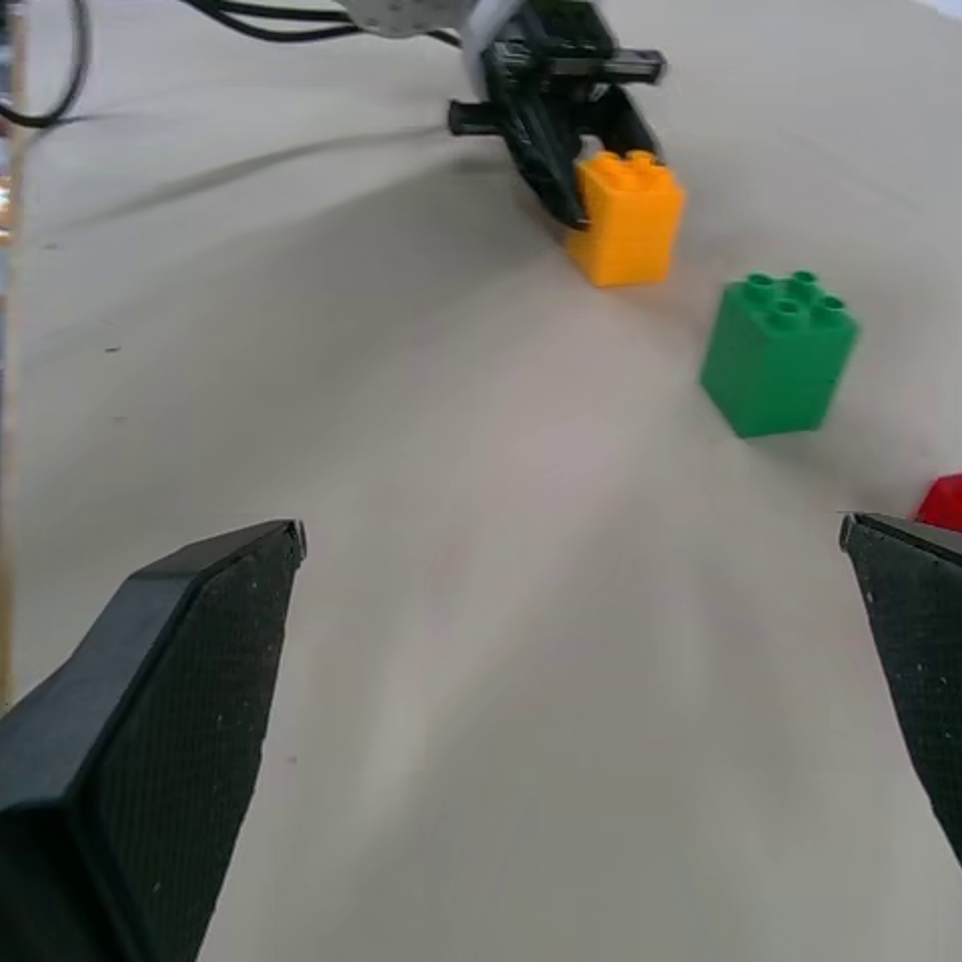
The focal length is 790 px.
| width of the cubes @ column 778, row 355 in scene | 1.6 inches |
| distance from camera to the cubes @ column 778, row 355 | 8.8 inches |
